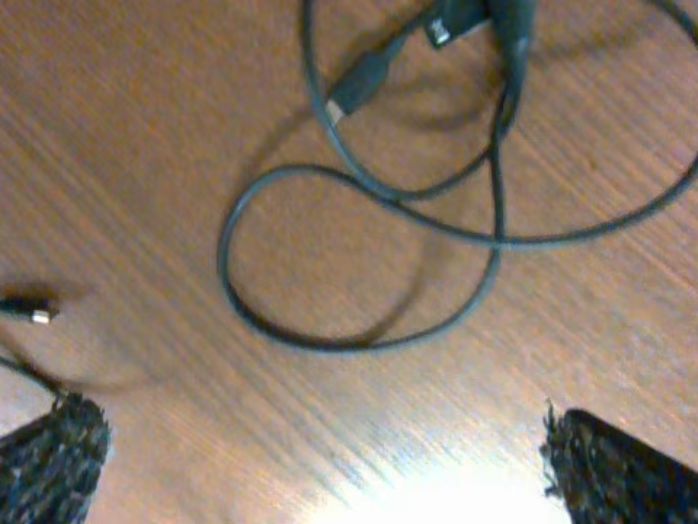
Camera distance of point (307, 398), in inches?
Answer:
Somewhere near 8.0 in.
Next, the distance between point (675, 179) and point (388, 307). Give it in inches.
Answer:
Approximately 5.0 in.
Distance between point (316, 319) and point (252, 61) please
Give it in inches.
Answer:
Straight line: 4.1 in.
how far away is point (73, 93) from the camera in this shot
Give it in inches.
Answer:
Maybe 7.1 in.
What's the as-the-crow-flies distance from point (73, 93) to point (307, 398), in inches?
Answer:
It's about 6.1 in.
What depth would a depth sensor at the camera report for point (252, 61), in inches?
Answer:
7.1 in or so.
